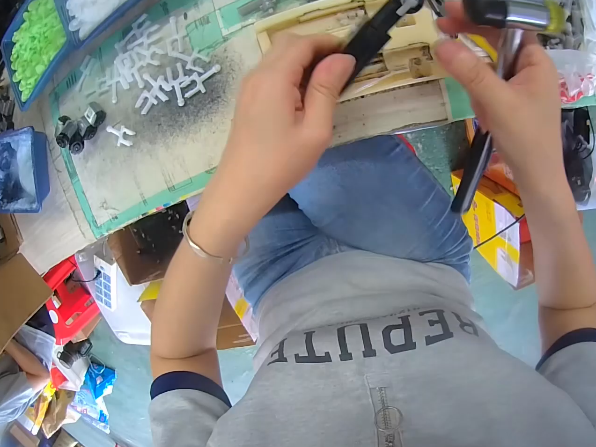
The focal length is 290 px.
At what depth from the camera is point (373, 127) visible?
233mm

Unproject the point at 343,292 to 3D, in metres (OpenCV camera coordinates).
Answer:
(0.047, 0.072, 0.295)

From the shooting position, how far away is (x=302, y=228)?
0.406m

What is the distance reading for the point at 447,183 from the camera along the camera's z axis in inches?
34.92

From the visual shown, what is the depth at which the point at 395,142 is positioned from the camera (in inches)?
11.81

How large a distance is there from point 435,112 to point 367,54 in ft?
0.359

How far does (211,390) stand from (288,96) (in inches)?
9.78

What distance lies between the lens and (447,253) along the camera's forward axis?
1.069ft

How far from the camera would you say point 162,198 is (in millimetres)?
279

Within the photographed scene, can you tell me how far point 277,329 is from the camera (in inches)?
12.57

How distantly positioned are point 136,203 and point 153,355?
0.528 feet

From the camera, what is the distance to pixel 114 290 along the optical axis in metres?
0.844

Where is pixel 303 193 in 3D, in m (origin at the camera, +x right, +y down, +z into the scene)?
(0.006, -0.033, 0.322)

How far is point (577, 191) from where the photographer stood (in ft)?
1.359

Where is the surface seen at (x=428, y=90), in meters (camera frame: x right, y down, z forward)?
(0.109, -0.119, 0.214)
